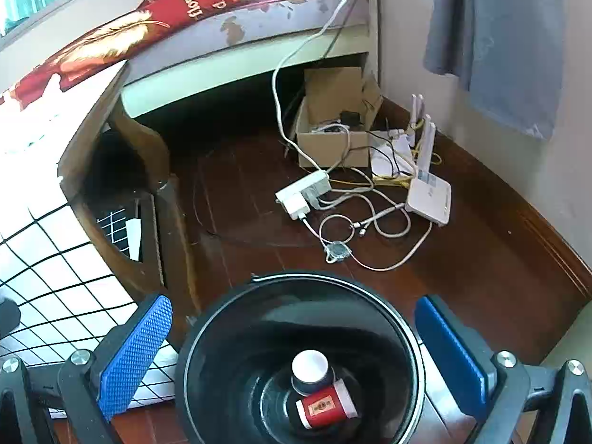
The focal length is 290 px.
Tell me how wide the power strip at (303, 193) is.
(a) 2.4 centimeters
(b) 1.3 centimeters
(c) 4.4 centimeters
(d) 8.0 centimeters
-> d
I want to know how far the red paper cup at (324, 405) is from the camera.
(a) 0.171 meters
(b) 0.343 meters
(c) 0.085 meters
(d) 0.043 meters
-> b
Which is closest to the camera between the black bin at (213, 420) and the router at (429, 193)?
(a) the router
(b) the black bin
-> b
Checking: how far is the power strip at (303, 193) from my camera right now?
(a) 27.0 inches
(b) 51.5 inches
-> a
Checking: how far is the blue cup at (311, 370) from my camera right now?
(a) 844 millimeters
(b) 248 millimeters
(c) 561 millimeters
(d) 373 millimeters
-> d
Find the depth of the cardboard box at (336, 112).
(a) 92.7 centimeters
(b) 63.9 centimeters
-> a
